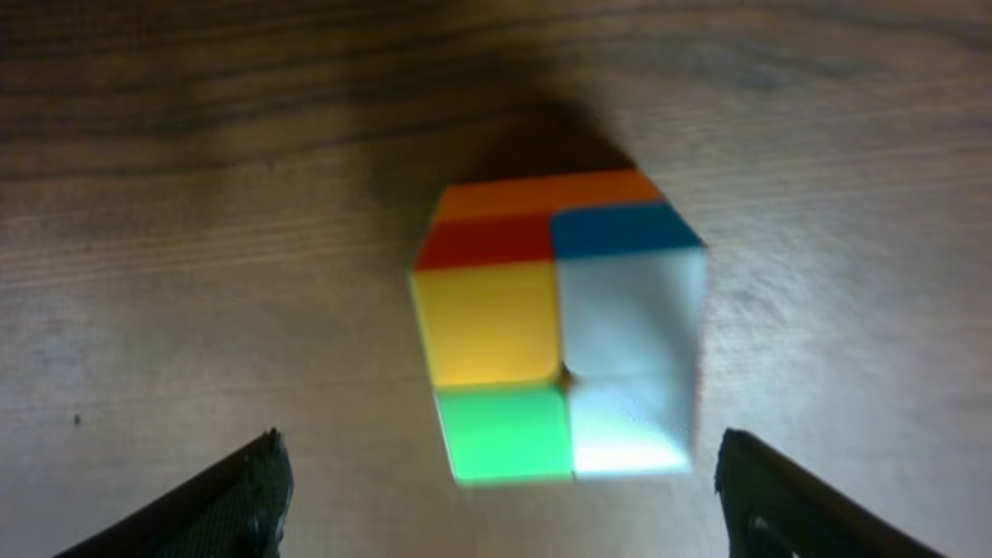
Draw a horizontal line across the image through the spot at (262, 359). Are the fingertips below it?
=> yes
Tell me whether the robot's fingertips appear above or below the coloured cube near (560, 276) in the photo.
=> below
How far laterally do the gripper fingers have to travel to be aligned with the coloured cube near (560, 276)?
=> 1.2 centimeters to the right
